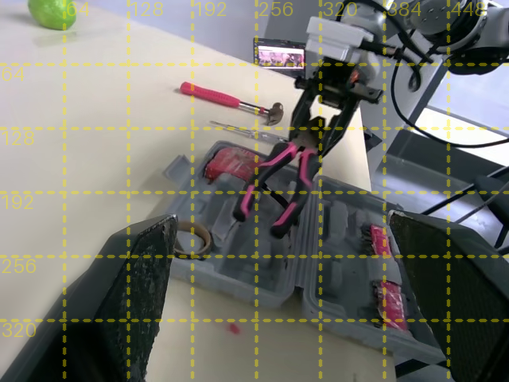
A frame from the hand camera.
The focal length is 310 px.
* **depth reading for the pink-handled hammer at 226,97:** 0.515 metres
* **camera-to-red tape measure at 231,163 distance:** 0.343 metres
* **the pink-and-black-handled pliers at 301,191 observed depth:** 0.273 metres
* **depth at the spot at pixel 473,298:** 0.065 metres
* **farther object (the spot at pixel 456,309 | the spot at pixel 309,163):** The spot at pixel 309,163
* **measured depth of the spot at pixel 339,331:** 0.224 metres
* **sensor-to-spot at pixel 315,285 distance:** 0.246 metres
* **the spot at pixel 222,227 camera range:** 0.269 metres
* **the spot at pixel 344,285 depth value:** 0.254 metres
